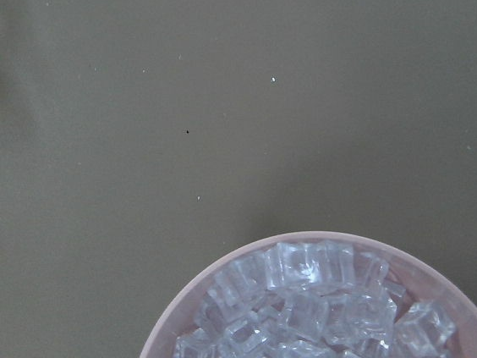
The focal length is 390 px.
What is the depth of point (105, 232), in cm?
31.0
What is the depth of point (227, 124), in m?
0.315
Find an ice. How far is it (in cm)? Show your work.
Pixel: (305, 311)
Edges: (284, 306), (324, 322)
Size in pixels = sqrt((324 - 284)^2 + (322 - 306)^2) = 43 px
Actual size: about 2.5 cm
Distance = focal length * actual size / size in pixels = 390 * 2.5 / 43 = 22.7 cm
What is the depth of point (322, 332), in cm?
23.1
